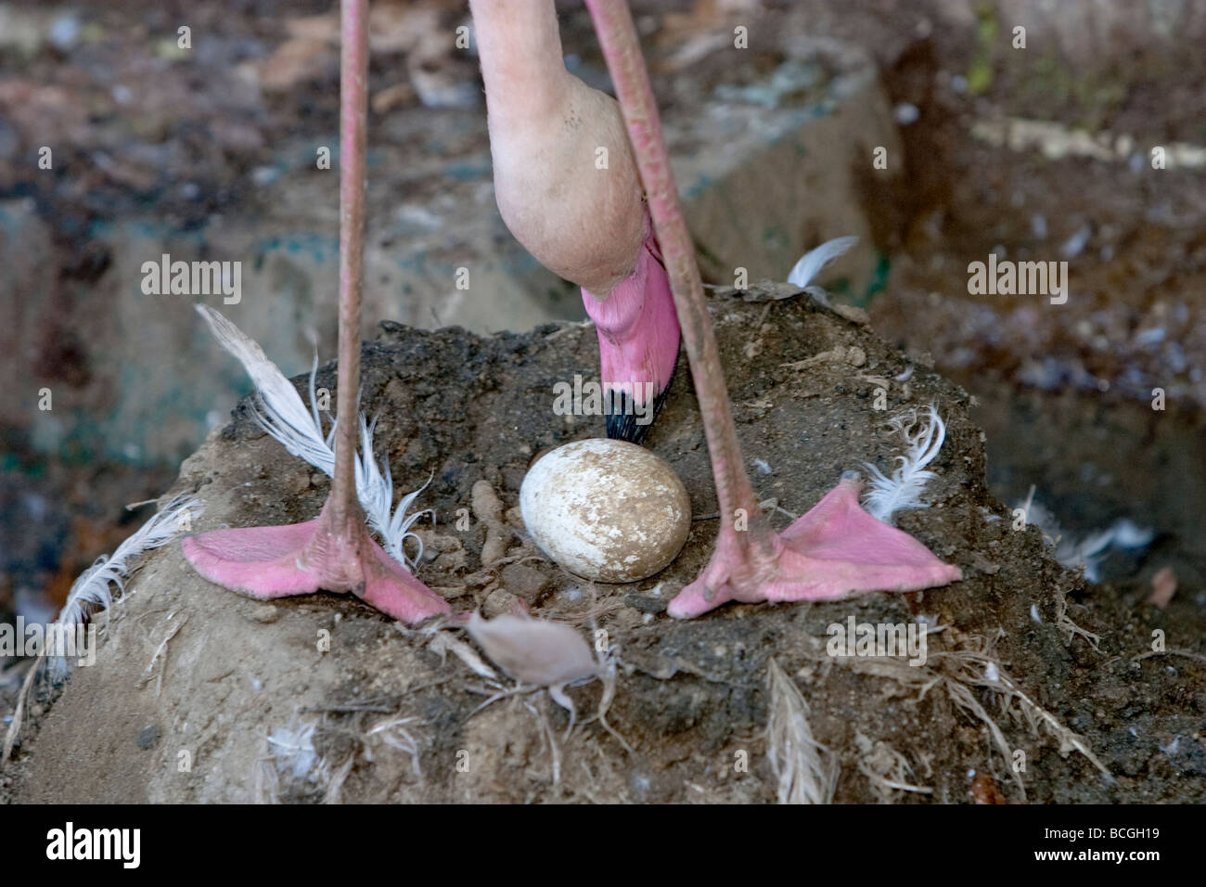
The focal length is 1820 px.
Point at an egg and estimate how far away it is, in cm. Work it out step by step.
Location: (606, 509)
Edge pixels: (519, 486), (688, 531)
Size in pixels = sqrt((688 - 519)**2 + (531 - 486)**2) = 175 px
True size ~ 6.6 cm
Distance from the camera = focal length * true size / size in pixels = 1820 * 6.6 / 175 = 68.6 cm
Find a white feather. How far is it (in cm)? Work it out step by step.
Location: (313, 438)
Edge pixels: (197, 305), (421, 554)
Size in pixels = sqrt((421 - 197)**2 + (554 - 305)**2) = 335 px
True size ~ 14.2 cm
Distance from the camera = focal length * true size / size in pixels = 1820 * 14.2 / 335 = 77.1 cm
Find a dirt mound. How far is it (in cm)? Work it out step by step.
Location: (676, 678)
Edge pixels: (44, 687), (1158, 619)
Size in pixels = sqrt((1158 - 44)**2 + (687 - 619)**2) = 1116 px
True size ~ 41.1 cm
Distance from the camera = focal length * true size / size in pixels = 1820 * 41.1 / 1116 = 67.0 cm
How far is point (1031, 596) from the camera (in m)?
0.707
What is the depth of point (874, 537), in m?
0.685
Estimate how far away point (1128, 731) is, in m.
0.671
